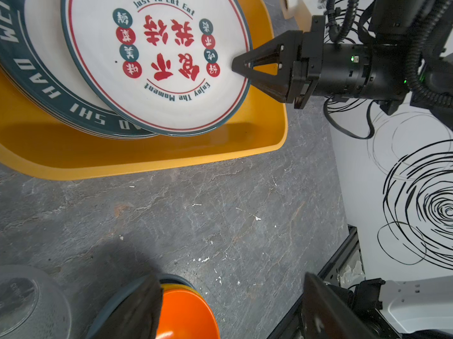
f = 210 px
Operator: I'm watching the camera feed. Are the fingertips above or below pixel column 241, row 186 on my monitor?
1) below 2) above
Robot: 1) below
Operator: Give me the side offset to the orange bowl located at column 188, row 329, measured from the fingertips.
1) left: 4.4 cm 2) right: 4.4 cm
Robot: 1) left: 4.4 cm
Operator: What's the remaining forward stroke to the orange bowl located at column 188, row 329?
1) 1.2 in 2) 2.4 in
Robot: 2) 2.4 in
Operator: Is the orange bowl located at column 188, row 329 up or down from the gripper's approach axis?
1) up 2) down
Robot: 2) down
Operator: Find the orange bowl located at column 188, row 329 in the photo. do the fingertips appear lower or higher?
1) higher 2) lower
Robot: 1) higher
